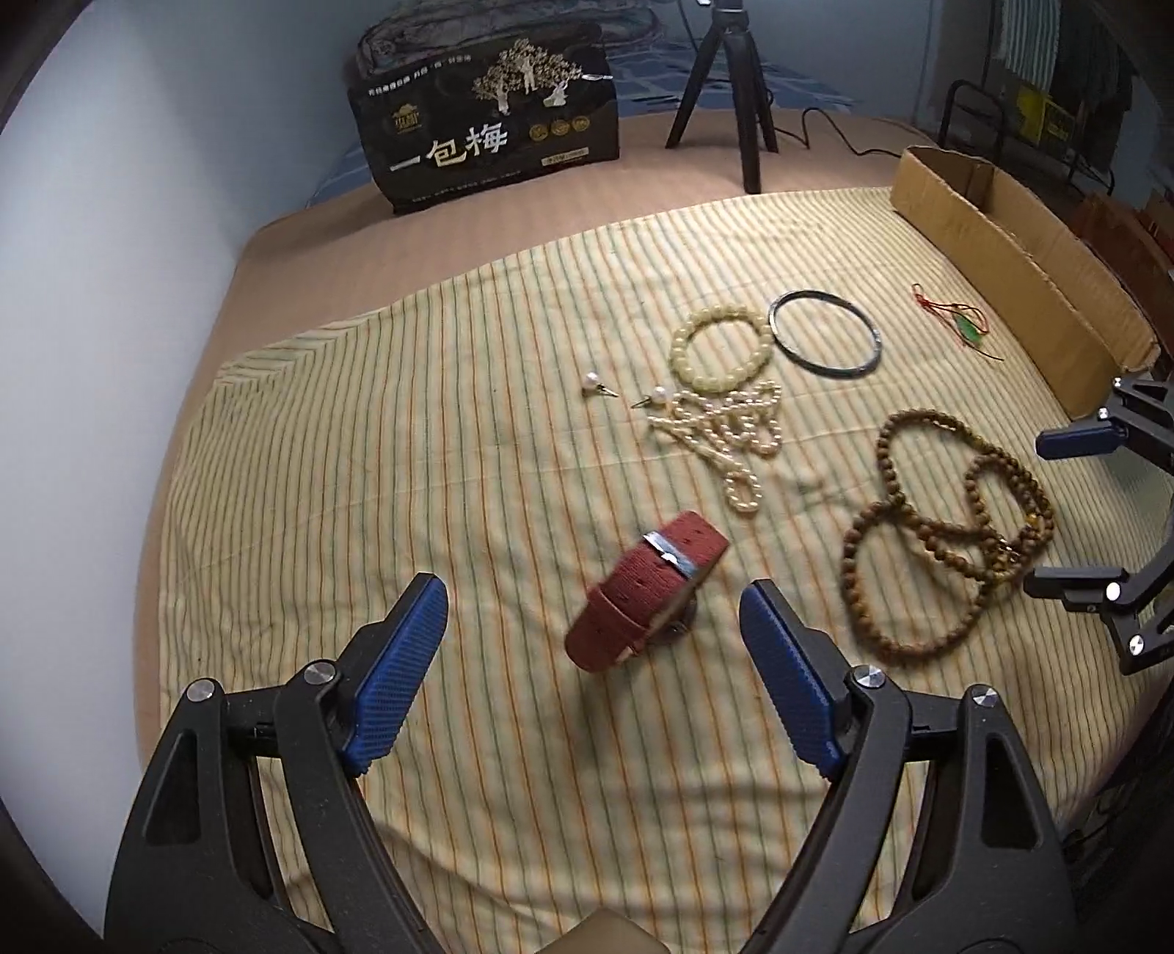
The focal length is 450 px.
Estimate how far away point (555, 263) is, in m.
0.28
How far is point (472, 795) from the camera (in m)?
0.14
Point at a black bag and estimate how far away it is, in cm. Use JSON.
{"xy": [515, 107], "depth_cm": 31.0}
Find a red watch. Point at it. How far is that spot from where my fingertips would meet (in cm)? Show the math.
Where the fingertips would meet: at (586, 580), depth ≈ 13.1 cm
Red watch: at (654, 581), depth ≈ 12.4 cm
Ahead = object depth - fingertip depth = 12.4 - 13.1 = -0.7 cm
Right of the fingertips ≈ 1.9 cm
Down from the fingertips ≈ -0.1 cm
Distance = sqrt(ahead^2 + right^2 + down^2) = sqrt((-0.7)^2 + 1.9^2 + (-0.1)^2) = 2.0 cm
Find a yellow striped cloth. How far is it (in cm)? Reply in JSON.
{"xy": [430, 432], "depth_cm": 22.3}
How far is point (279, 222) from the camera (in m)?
0.41
